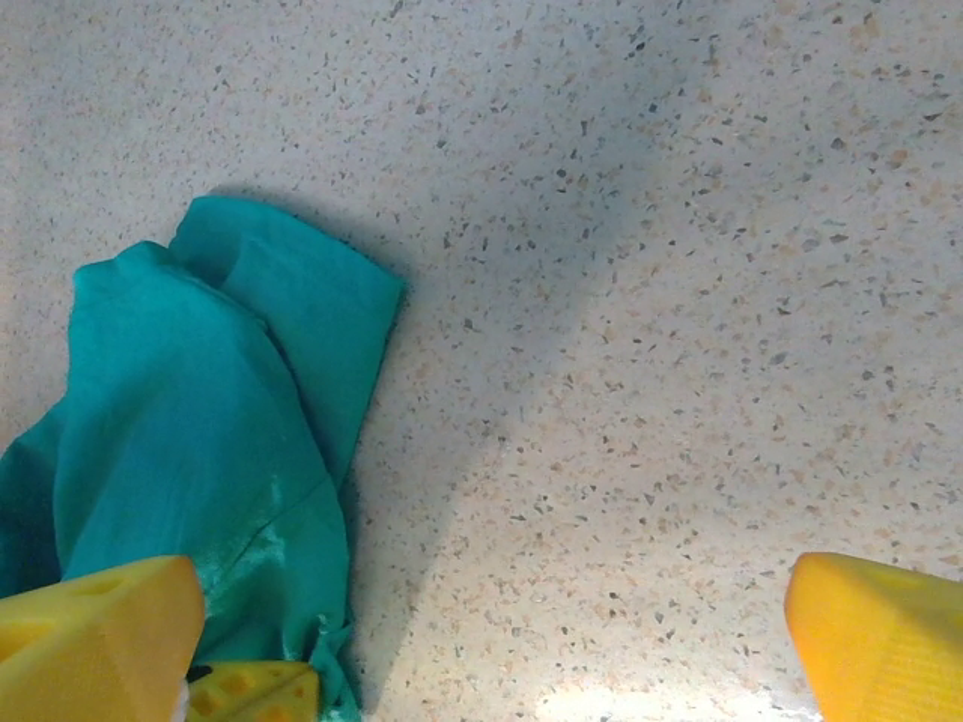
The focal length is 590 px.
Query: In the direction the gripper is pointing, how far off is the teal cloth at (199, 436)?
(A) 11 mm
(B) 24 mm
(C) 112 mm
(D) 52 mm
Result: C
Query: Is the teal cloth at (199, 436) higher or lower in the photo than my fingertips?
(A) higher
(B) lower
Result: A
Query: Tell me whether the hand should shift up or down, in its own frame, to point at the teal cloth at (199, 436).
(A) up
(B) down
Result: B
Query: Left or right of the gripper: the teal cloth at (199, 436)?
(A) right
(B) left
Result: B
